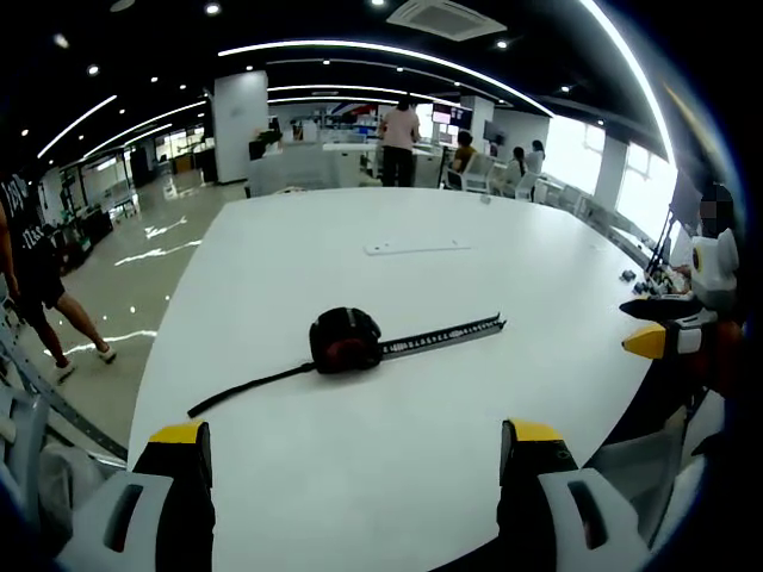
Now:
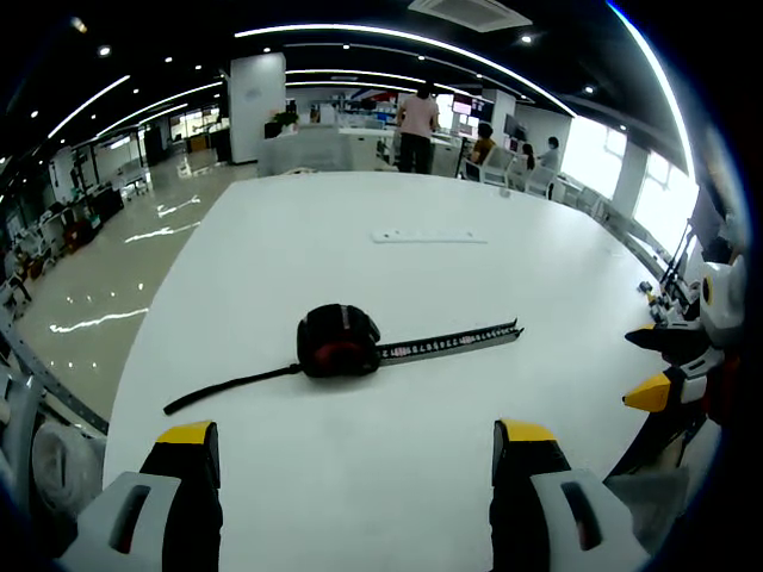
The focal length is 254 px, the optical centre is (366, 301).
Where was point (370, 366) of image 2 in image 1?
[373, 360]
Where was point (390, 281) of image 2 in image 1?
[384, 288]
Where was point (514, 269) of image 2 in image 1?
[497, 270]
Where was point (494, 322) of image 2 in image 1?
[479, 317]
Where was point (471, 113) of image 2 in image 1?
[450, 122]
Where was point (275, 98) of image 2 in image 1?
[259, 116]
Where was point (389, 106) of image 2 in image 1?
[369, 119]
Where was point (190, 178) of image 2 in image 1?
[176, 199]
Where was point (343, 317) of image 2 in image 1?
[350, 317]
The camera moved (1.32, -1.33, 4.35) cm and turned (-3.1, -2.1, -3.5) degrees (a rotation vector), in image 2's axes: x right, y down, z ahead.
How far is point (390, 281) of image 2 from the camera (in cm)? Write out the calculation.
In image 1: (384, 288)
Lens distortion: small
Corrected for the turn = (384, 288) rotated by (3.1, 2.1, 3.5) degrees = (395, 276)
Shift in x = 395 - 390 = 5 px, too small to triangulate
Depth ≈ 42.3 cm
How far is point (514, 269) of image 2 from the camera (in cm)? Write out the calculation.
In image 1: (497, 270)
Lens distortion: too large to triangulate
Depth ≈ 49.4 cm
